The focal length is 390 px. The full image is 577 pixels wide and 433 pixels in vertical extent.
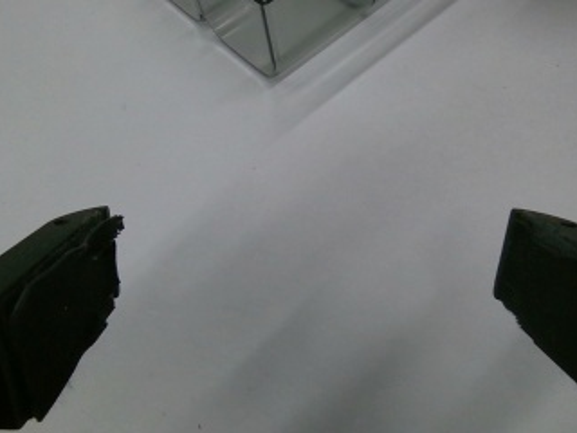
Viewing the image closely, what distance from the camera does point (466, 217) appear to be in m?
0.146

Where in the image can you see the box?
[269, 42]

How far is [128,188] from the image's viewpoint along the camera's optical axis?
17.2 centimetres

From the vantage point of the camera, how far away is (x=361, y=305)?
0.451 feet

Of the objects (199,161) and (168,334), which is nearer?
(168,334)

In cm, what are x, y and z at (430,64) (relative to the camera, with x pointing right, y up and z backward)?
(6.4, 6.9, -17.9)

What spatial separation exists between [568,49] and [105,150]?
0.214 metres

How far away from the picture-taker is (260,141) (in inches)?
6.82

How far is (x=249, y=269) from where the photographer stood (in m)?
0.148

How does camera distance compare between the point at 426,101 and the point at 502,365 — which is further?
the point at 426,101

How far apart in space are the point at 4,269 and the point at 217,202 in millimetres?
101

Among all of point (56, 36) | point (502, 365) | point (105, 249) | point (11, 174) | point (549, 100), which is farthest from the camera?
point (56, 36)

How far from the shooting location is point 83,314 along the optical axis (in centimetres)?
7.6

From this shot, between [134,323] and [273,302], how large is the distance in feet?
0.174

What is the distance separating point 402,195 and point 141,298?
0.356ft

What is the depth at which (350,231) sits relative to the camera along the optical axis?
0.491 feet

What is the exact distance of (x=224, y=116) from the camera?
18.2 cm

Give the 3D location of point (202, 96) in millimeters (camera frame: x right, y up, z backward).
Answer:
(-42, 58, -189)
